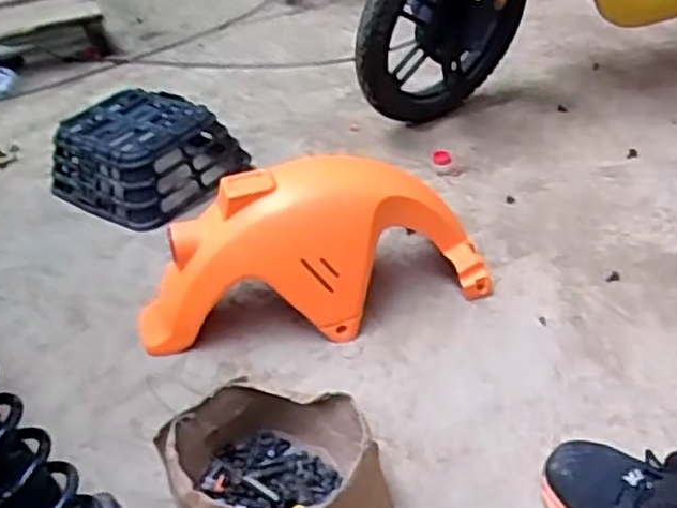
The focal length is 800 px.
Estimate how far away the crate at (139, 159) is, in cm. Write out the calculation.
Opposite edges: (52, 159), (251, 159)
Actual size ≈ 35.3 cm
Apparent size = 251 − 52 = 199 px
Distance = focal length × actual size ÷ apparent size = 800 × 35.3 ÷ 199 = 141.9 cm
